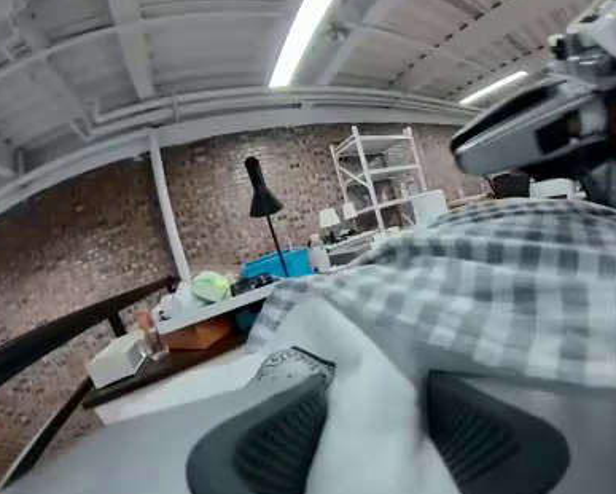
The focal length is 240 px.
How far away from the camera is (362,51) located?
8.144 feet

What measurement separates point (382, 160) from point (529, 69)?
9.951 ft

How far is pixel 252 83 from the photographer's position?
9.046 feet

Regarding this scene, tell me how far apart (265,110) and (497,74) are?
155.98 inches

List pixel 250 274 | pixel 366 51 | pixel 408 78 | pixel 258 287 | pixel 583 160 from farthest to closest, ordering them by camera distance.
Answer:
pixel 408 78 → pixel 366 51 → pixel 250 274 → pixel 258 287 → pixel 583 160

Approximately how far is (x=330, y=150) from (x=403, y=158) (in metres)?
1.221

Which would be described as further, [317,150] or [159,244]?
[317,150]

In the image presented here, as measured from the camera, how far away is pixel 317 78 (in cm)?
251.7

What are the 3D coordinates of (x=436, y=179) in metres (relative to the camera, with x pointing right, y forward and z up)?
(2.233, 3.774, 1.246)

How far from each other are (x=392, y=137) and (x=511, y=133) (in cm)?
316.0

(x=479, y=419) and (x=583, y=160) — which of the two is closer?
(x=479, y=419)

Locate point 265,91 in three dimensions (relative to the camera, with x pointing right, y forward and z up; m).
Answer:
(-0.534, 2.465, 1.692)

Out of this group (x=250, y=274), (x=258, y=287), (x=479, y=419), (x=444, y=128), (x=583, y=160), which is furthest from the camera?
(x=444, y=128)

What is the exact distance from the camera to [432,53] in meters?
2.494

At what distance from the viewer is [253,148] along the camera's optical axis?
114.76 inches

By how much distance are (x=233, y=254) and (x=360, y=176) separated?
1.761 metres

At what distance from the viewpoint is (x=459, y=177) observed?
397.6 cm

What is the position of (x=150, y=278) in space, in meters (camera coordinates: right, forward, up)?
(-1.729, 2.516, -0.316)

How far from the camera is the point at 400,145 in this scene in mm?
3469

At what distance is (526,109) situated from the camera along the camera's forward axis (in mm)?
123

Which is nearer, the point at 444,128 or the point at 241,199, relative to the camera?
the point at 241,199

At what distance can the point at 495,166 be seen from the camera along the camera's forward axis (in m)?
0.136

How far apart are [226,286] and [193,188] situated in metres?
2.338
